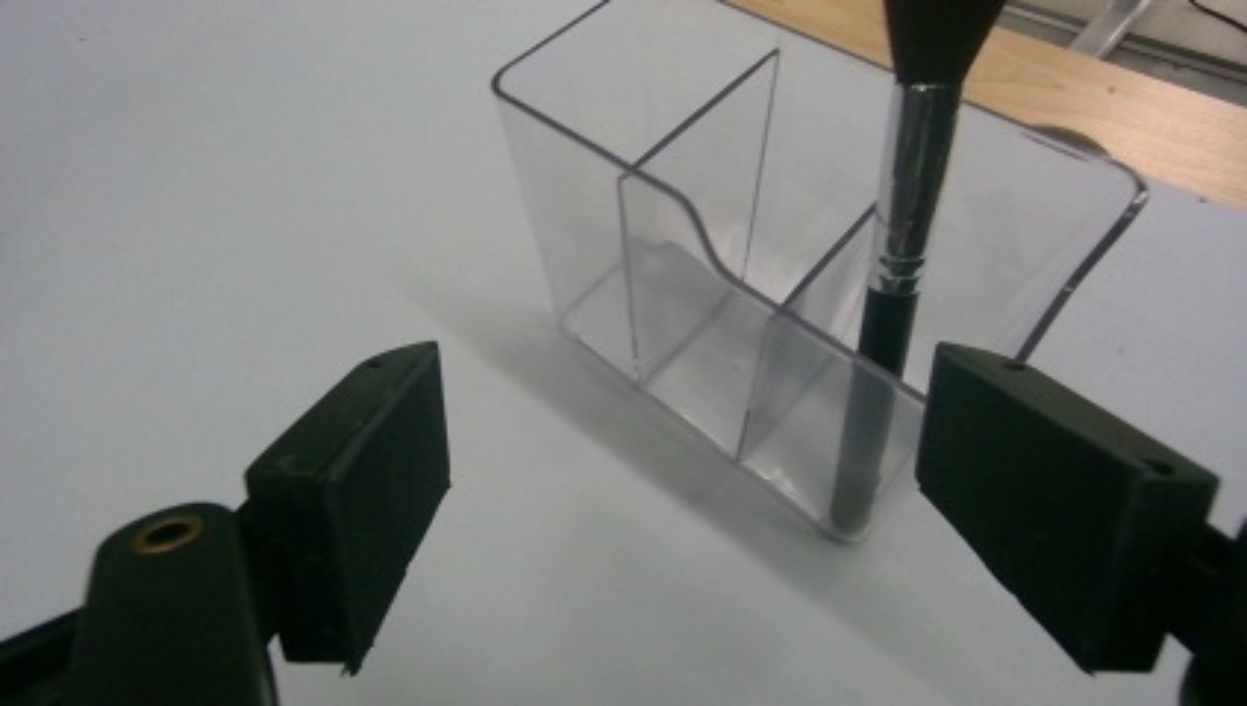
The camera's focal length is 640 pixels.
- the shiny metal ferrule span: 4.4 cm
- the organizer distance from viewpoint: 14.7 cm
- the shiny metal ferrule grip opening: 1.2 cm
